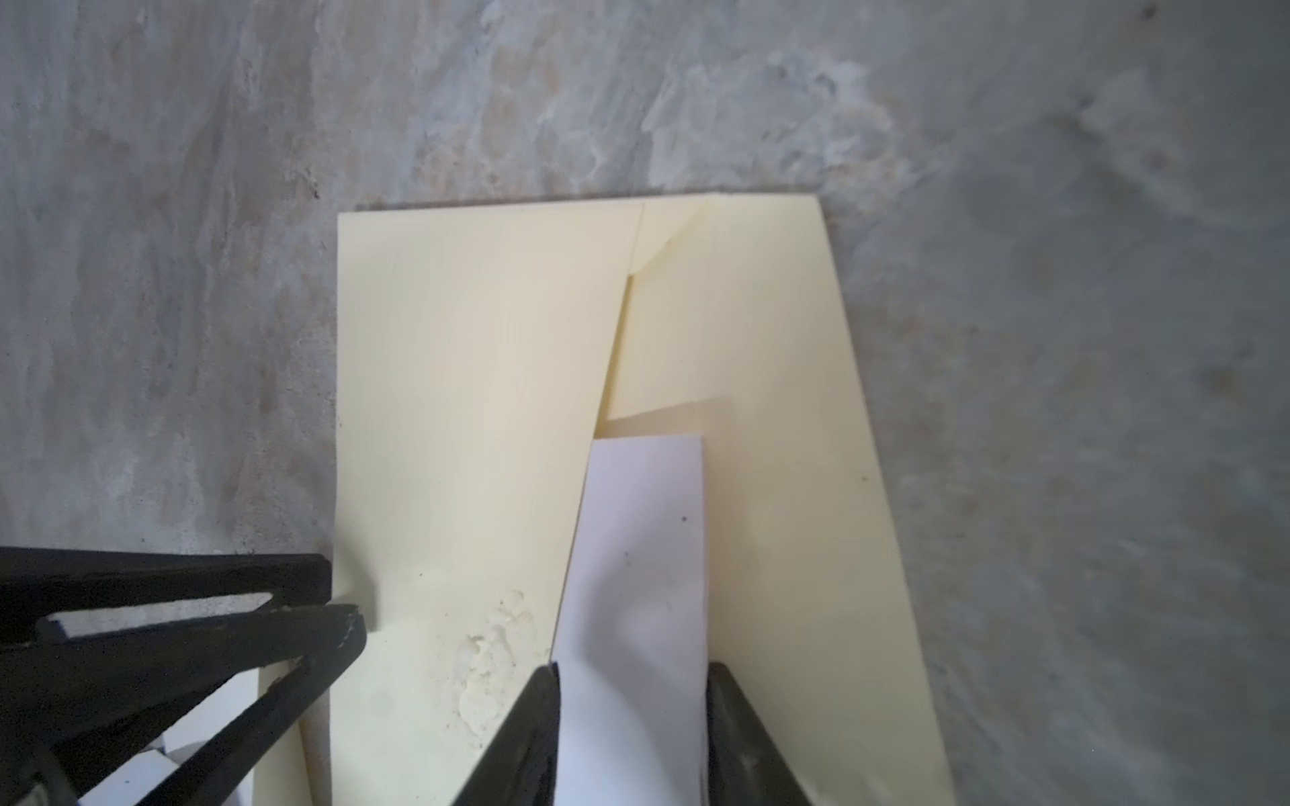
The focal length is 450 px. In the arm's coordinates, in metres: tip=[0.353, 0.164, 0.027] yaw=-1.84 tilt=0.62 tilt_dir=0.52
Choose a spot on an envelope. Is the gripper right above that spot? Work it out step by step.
Envelope: pixel (535, 328)
Spot straight below the gripper: (624, 683)
Gap right in the image ≈ -0.024 m
Gap up in the image ≈ 0.073 m
Image right, in the arm's axes = (cos(yaw), sin(yaw)) = (cos(-1.84), sin(-1.84)) = (-0.266, -0.964)
Image up, in the arm's axes = (-sin(yaw), cos(yaw)) = (0.964, -0.266)
Move = gap right * image right + gap up * image up = -0.024 * (-0.266, -0.964) + 0.073 * (0.964, -0.266) = (0.077, 0.004) m
New position = tip + move = (0.353, 0.164) + (0.077, 0.004) = (0.430, 0.168) m
Length of the move = sqrt(0.077^2 + 0.004^2) = 0.077 m
Lined up (within 0.02 m)? 0.077 >= 0.02, so no
